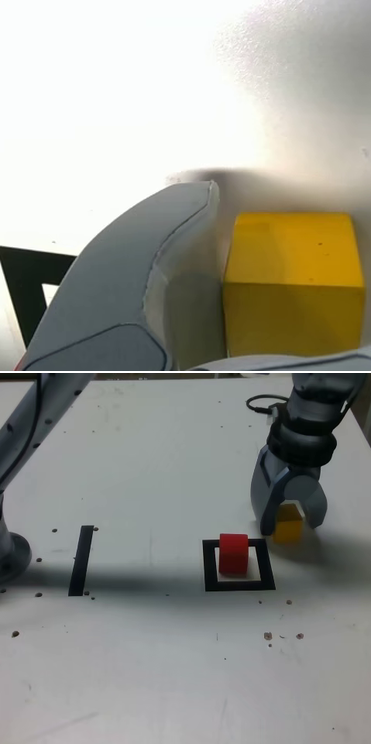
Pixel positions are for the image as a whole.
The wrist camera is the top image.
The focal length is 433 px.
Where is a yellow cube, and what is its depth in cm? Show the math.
Position in the image: (295, 286)
Edge pixels: (224, 283), (363, 283)
Apparent size = 363 − 224 = 139 px
True size ≈ 3.8 cm
Distance from the camera = focal length × true size / apparent size = 433 × 3.8 / 139 = 11.8 cm
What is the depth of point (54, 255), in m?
0.182
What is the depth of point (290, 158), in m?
0.142
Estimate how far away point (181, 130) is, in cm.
14.3
